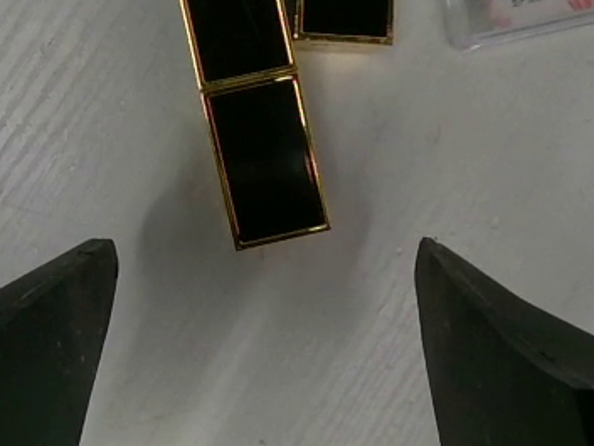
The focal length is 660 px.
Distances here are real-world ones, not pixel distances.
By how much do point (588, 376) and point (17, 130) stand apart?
0.140 metres

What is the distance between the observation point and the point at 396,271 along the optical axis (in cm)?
17.8

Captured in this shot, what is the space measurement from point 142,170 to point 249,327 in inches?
1.96

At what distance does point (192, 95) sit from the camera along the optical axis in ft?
0.543

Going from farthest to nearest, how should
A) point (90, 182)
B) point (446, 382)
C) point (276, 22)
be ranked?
1. point (90, 182)
2. point (276, 22)
3. point (446, 382)

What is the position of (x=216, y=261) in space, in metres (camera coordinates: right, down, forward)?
(-0.021, 0.010, 0.173)

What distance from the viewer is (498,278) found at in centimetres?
18.2

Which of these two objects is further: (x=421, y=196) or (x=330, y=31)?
(x=421, y=196)

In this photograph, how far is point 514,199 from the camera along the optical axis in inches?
7.03

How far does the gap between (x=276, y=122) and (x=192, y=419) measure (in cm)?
8.5

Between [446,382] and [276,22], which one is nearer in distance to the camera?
[446,382]

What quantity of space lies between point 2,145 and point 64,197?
20 millimetres

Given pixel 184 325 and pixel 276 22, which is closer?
pixel 276 22

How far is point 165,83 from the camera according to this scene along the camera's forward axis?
0.539 ft

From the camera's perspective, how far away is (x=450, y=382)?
0.120 m

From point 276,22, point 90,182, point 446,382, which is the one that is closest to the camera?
point 446,382

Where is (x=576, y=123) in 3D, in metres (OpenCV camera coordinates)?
(0.076, -0.027, 0.177)

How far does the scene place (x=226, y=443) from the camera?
181 millimetres

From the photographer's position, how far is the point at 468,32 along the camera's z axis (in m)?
0.165

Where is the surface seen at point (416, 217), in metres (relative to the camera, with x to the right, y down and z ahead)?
(0.032, -0.001, 0.177)

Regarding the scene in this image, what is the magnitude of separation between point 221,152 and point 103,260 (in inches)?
1.37

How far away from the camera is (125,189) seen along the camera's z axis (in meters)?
0.167

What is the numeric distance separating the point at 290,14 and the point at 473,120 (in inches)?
2.21
